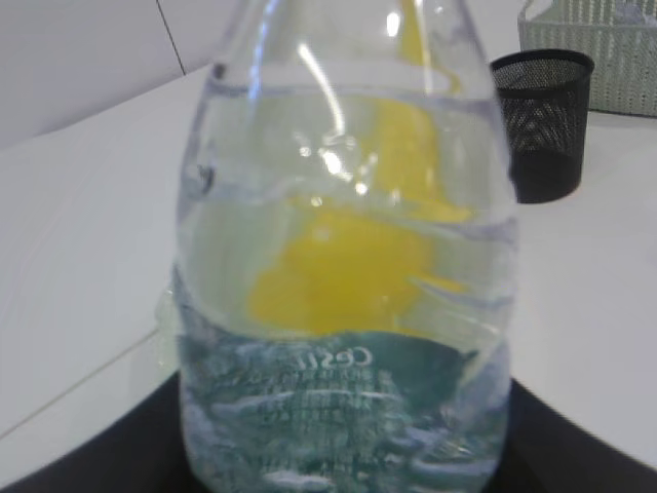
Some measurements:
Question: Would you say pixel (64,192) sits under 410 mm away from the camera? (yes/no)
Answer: No.

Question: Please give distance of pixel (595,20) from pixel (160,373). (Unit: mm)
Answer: About 606 mm.

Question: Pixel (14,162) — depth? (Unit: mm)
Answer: About 751 mm.

